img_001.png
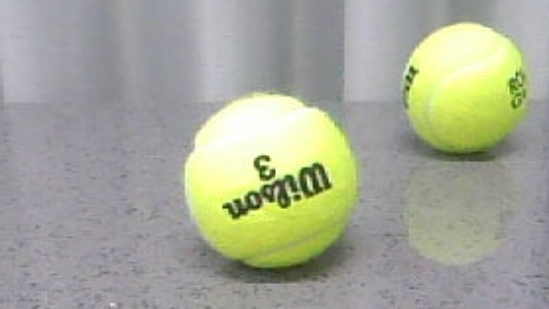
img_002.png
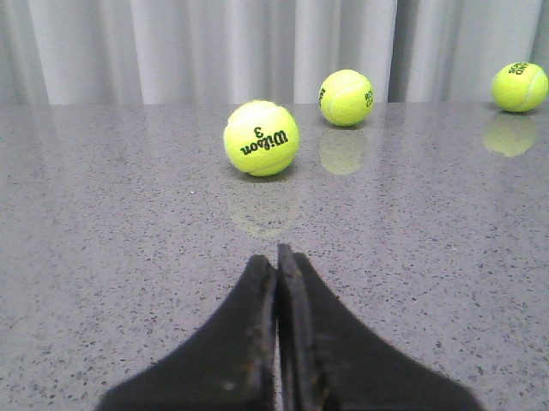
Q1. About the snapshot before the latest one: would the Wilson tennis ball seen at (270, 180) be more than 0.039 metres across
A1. yep

